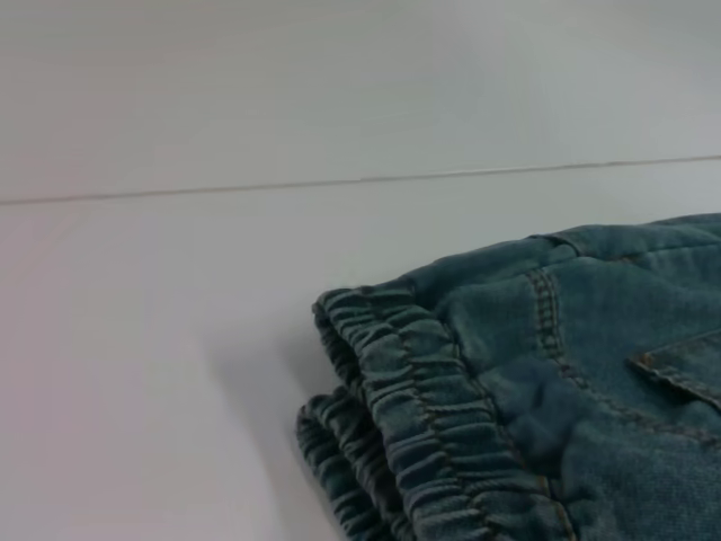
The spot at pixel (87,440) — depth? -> 9.2 inches
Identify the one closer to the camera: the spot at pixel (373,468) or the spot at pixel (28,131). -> The spot at pixel (373,468)
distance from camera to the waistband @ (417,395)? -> 9.1 inches
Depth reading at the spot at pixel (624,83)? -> 23.9 inches
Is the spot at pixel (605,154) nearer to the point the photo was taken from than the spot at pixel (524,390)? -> Nope
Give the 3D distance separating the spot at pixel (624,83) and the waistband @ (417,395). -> 18.9 inches
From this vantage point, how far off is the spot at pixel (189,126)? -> 16.5 inches
